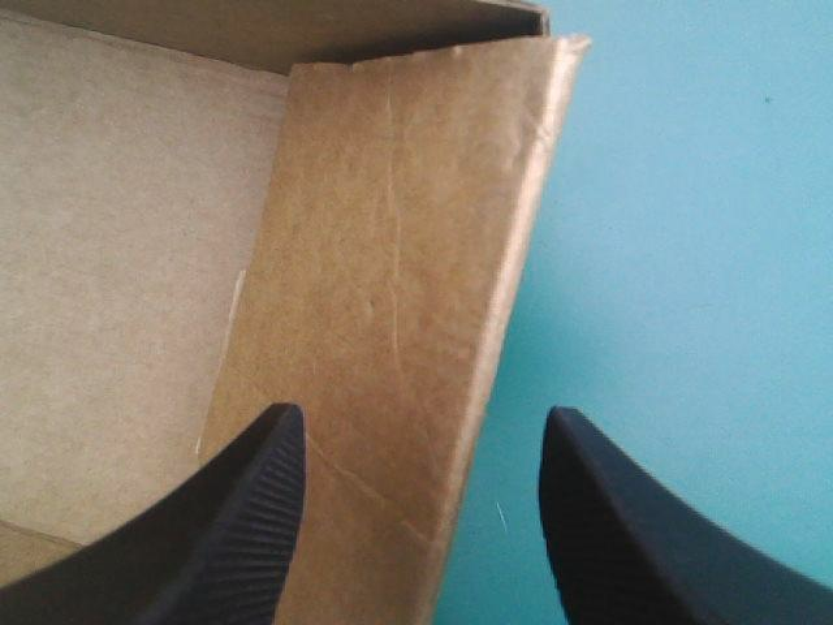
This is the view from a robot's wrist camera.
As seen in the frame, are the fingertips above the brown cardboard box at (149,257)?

No

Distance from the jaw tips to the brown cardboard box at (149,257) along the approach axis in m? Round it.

0.10m

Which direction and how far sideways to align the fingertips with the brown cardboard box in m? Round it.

Left: 0.09m

